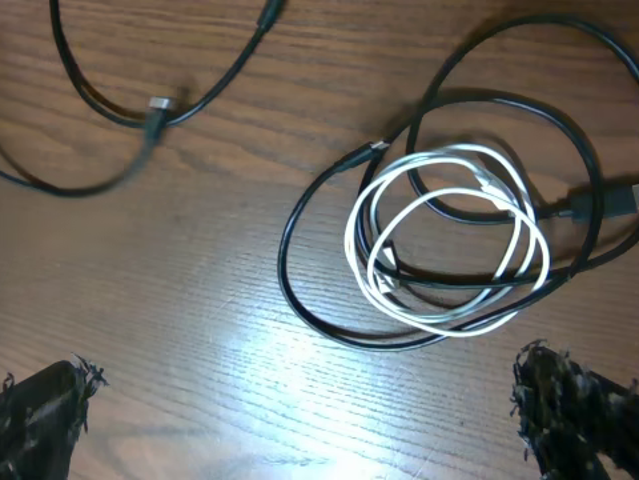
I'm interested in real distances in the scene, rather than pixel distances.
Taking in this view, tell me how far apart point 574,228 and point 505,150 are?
0.056 meters

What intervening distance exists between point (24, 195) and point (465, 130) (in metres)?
0.302

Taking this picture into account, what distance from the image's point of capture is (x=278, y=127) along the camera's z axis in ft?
0.848

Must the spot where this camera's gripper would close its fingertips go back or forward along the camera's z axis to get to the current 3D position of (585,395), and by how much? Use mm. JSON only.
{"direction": "back", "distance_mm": 18}

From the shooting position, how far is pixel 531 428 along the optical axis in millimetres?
89

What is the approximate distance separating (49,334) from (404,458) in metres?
0.272

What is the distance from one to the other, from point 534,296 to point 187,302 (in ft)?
0.693

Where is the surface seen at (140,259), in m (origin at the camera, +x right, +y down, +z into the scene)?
(-0.124, 0.013, 0.291)

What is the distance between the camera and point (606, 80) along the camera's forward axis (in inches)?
8.85

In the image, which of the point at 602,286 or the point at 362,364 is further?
the point at 362,364

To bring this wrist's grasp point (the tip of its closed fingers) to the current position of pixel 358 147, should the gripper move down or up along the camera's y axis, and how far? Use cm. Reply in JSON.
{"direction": "up", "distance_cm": 8.8}

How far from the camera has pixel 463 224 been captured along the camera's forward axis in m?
0.249

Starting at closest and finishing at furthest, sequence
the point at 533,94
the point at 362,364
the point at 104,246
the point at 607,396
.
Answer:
1. the point at 607,396
2. the point at 533,94
3. the point at 362,364
4. the point at 104,246

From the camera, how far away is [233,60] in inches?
10.10

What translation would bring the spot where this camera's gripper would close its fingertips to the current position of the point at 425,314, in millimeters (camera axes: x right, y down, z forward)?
(69, 9, 165)

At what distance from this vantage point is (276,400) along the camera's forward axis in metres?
0.289

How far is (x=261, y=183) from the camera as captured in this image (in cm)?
26.6

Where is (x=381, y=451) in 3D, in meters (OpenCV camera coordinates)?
(0.039, 0.136, 0.281)

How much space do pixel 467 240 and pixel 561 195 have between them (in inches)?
2.06

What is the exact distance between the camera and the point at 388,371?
27.1 centimetres

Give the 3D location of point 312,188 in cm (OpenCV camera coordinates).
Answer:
(-0.5, -3.0, 25.7)

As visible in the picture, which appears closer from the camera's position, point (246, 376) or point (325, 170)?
point (325, 170)

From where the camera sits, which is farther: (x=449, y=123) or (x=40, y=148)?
(x=40, y=148)

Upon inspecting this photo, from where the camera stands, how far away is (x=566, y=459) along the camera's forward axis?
78mm

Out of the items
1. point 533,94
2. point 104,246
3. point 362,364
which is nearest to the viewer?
point 533,94

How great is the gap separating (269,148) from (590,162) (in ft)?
0.568

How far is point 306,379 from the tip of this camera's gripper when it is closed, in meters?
0.196
